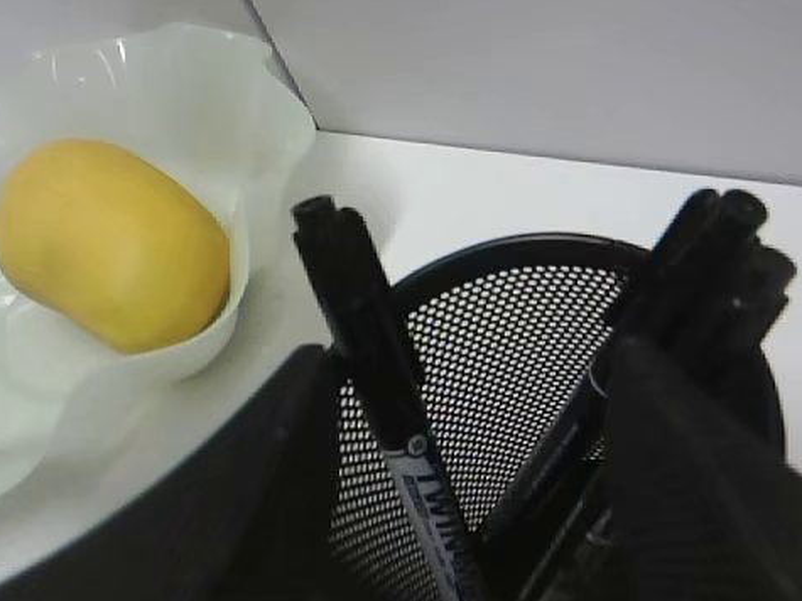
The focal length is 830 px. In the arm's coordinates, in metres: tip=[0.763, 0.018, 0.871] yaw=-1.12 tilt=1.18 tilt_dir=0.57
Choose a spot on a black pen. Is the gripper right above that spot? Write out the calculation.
Black pen: at (380, 368)
Spot straight below the gripper: (530, 510)
Offset right in the picture ≈ -0.010 m
Offset up in the picture ≈ 0.002 m
Picture right, in the arm's axes = (cos(yaw), sin(yaw)) = (cos(-1.12), sin(-1.12)) = (0.436, -0.900)
Picture up, in the arm's axes = (-sin(yaw), cos(yaw)) = (0.900, 0.436)
Move = offset right × picture right + offset up × picture up = -0.010 × (0.436, -0.900) + 0.002 × (0.900, 0.436) = (-0.003, 0.010) m
New position = tip + move = (0.763, 0.018) + (-0.003, 0.010) = (0.760, 0.028) m
Length of the move = √((-0.003)² + 0.010²) = 0.010 m
Lined up (within 0.02 m)? 0.010 < 0.02, so yes
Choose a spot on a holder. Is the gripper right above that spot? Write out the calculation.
Holder: at (512, 318)
Spot straight below the gripper: (530, 510)
Offset right in the picture ≈ 0.000 m
Offset up in the picture ≈ 0.035 m
Picture right, in the arm's axes = (cos(yaw), sin(yaw)) = (cos(-1.12), sin(-1.12)) = (0.436, -0.900)
Picture up, in the arm's axes = (-sin(yaw), cos(yaw)) = (0.900, 0.436)
Move = offset right × picture right + offset up × picture up = 0.000 × (0.436, -0.900) + 0.035 × (0.900, 0.436) = (0.032, 0.015) m
New position = tip + move = (0.763, 0.018) + (0.032, 0.015) = (0.795, 0.033) m
Length of the move = √(0.032² + 0.015²) = 0.035 m
Lined up (within 0.02 m)? 0.035 ≥ 0.02, so no
